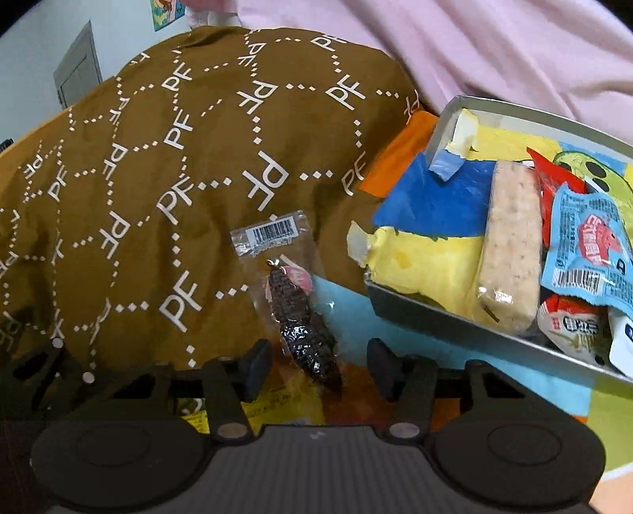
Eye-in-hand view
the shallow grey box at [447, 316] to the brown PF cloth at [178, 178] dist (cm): 20
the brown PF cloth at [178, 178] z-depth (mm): 192
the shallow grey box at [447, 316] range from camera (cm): 12
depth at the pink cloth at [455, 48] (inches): 8
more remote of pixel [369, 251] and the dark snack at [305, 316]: dark snack at [305, 316]
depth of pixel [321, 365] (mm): 149
